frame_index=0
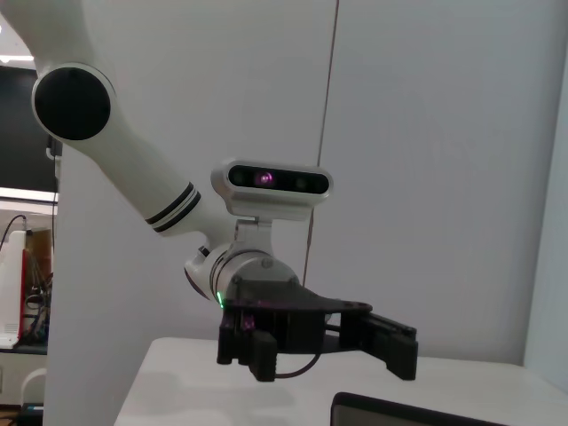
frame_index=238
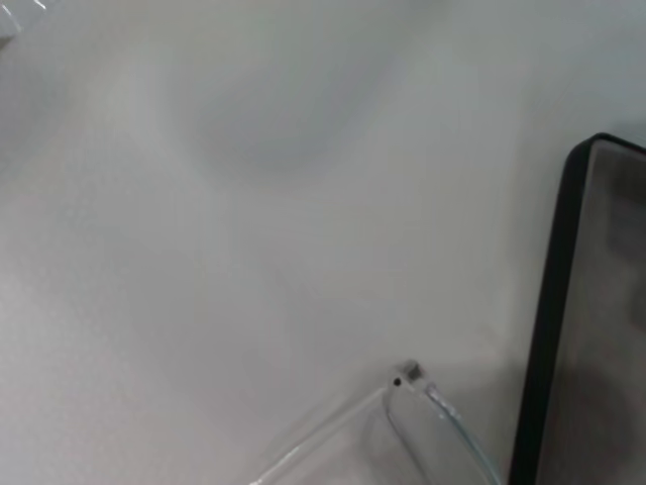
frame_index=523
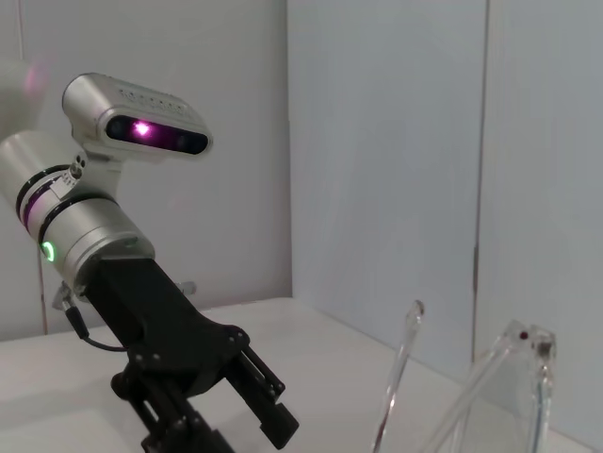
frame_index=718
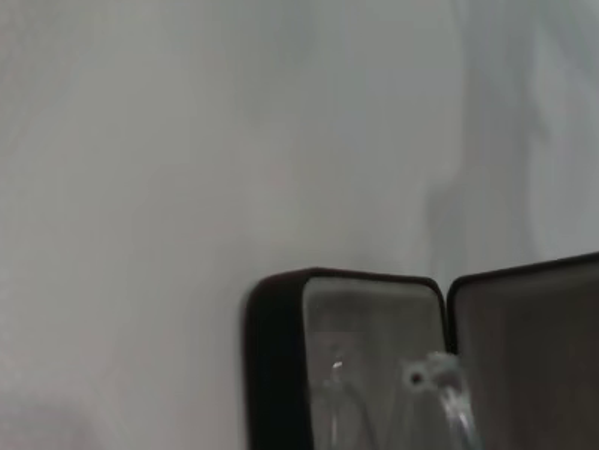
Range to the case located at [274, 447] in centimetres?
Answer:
20.0 centimeters
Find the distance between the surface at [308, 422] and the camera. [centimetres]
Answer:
19.8 centimeters
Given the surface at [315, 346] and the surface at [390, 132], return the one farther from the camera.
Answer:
The surface at [390, 132]
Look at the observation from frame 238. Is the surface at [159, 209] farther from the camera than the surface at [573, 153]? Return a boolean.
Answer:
False
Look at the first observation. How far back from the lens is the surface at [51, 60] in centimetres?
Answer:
45.3 centimeters
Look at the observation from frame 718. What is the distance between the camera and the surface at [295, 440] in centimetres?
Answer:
19.9 centimeters
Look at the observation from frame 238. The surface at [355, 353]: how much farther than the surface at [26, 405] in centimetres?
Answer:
3.0 centimeters
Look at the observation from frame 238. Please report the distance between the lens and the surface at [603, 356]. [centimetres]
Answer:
24.1 centimeters
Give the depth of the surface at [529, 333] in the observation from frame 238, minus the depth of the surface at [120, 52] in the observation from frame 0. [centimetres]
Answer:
-54.9 centimeters
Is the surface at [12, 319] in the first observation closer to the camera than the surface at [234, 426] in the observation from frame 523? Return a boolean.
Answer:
False
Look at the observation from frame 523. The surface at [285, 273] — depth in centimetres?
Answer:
95.4 centimeters
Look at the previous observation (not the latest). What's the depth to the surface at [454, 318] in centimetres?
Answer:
63.1 centimeters
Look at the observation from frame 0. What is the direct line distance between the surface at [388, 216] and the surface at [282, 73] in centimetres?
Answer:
27.9 centimeters
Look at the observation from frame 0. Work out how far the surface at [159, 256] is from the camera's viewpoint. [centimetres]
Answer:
83.6 centimeters
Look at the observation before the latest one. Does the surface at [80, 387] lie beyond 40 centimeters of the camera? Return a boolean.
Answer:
True
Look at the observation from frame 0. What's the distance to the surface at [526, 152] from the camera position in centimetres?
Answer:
86.7 centimeters
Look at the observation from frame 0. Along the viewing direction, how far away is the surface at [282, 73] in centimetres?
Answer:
81.7 centimeters
